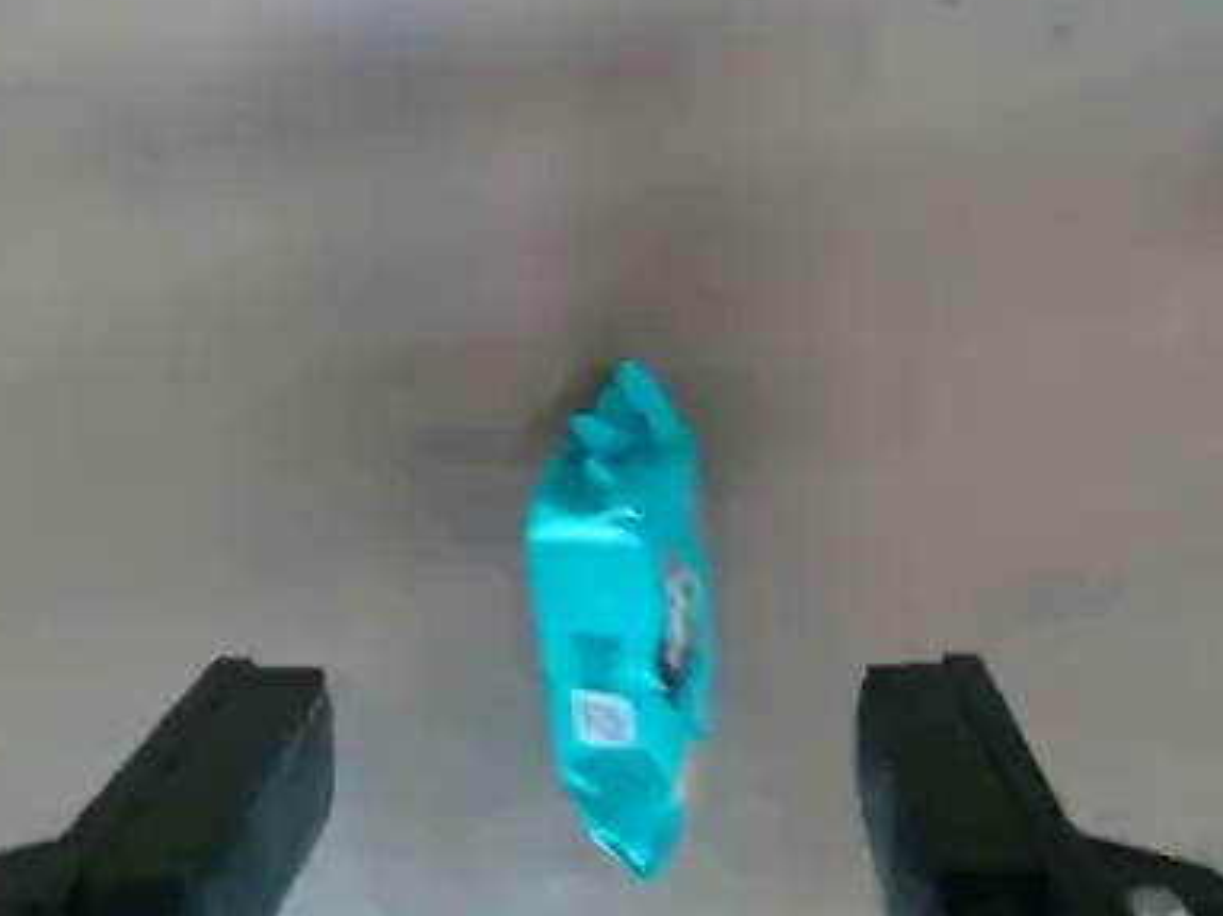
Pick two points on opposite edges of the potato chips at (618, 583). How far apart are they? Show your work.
Real span ≈ 13.0 cm
Edges: (601, 383), (644, 875)
Span in the image = sqrt((644 - 601)^2 + (875 - 383)^2) = 494 px
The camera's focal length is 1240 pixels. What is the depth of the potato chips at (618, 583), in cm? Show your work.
Distance = focal length * real span / span in the image = 1240 * 13.0 / 494 = 32.6 cm
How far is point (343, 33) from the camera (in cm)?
30.4
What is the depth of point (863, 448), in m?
0.36
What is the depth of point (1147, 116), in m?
0.35
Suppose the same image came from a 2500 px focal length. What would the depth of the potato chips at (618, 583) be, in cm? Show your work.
Distance = focal length * real span / span in the image = 2500 * 13.0 / 494 = 65.8 cm
